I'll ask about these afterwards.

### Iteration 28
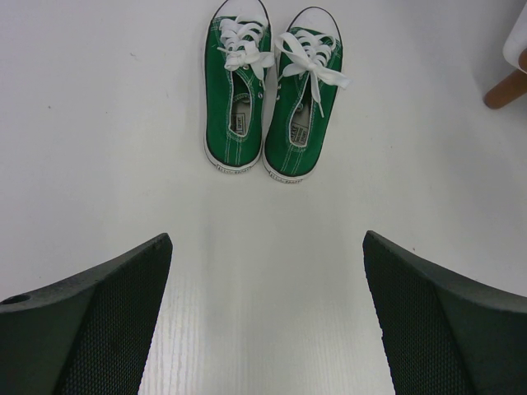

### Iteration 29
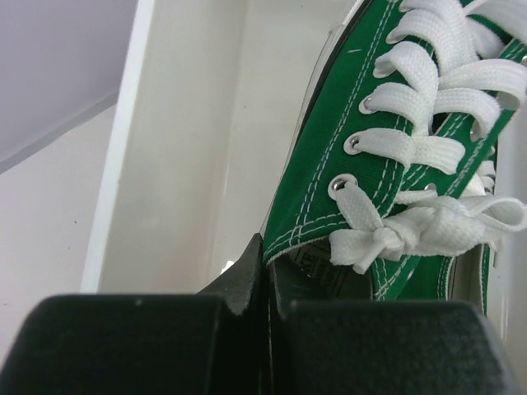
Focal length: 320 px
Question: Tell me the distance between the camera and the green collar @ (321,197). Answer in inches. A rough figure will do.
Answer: 4 in.

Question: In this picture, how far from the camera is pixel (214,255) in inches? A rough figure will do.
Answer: 11 in.

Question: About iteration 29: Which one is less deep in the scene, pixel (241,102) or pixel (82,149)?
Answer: Pixel (241,102).

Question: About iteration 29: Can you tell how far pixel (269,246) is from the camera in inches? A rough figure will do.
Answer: 4 in.

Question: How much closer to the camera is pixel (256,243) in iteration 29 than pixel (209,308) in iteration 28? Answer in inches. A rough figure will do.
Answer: 8 in.

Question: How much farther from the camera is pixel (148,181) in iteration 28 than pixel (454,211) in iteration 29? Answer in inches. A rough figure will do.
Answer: 10 in.

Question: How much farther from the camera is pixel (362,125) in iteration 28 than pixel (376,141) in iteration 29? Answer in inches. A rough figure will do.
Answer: 13 in.

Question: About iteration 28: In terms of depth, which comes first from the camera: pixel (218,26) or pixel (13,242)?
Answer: Pixel (13,242).

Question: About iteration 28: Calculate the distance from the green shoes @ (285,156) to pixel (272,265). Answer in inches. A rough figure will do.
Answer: 5 in.

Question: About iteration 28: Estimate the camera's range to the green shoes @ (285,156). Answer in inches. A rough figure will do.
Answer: 13 in.

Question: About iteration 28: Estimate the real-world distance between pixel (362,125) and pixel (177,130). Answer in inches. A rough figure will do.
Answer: 9 in.

